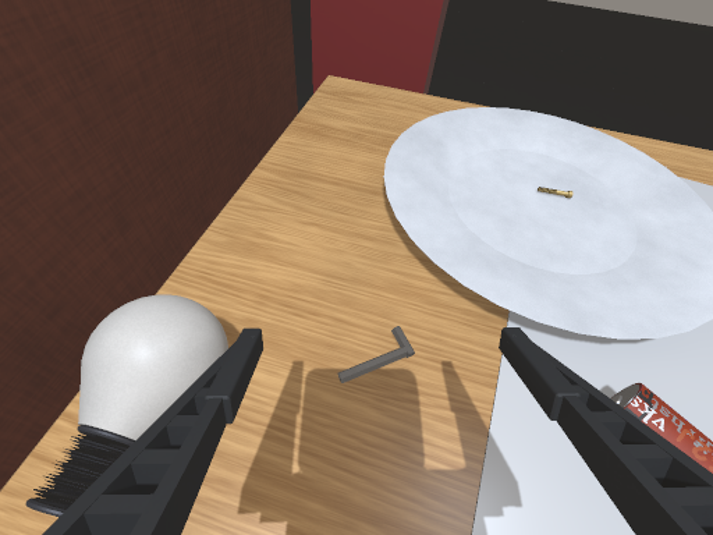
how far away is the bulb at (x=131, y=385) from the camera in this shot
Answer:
12.7 cm
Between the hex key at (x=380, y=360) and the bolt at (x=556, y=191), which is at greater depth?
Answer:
the bolt
